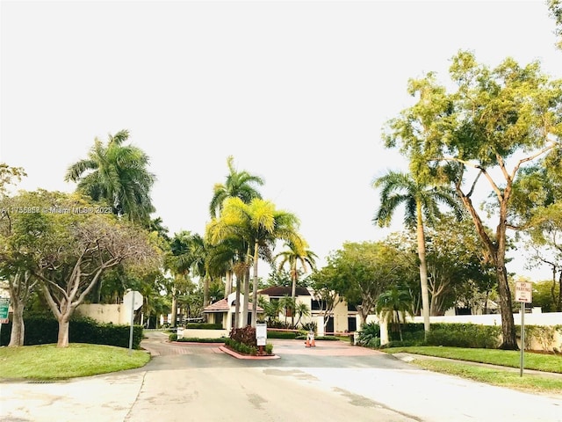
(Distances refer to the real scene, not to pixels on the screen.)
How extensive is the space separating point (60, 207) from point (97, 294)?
945 centimetres

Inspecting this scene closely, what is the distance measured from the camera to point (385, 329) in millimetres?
32312

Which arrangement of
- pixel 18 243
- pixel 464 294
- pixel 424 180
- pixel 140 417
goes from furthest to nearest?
pixel 464 294 → pixel 424 180 → pixel 18 243 → pixel 140 417

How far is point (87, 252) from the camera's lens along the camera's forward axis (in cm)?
2277

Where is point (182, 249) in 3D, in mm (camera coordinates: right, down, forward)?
(-12204, 4719, 58031)

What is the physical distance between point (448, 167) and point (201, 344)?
21.2m

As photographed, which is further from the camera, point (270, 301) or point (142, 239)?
point (270, 301)

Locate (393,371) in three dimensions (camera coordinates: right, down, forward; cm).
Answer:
(442, 628, 1841)

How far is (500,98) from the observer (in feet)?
78.0

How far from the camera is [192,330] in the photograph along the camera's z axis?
124 feet

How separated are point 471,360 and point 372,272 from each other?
20.6 meters

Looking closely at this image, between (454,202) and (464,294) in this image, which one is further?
(464,294)

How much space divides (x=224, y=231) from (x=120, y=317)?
810 cm

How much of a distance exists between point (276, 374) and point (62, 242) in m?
11.1

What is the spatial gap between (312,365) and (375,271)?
2269 centimetres

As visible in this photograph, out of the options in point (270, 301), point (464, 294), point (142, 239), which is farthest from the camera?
point (270, 301)

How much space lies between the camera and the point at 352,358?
2456 cm

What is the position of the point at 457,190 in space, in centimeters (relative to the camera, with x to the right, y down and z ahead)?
(1020, -120, 2720)

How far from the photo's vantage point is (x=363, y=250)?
43656 mm

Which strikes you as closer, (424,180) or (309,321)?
(424,180)

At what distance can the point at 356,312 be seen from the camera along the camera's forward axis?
5900 centimetres

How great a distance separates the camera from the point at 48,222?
20469 millimetres

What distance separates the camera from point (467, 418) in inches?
364
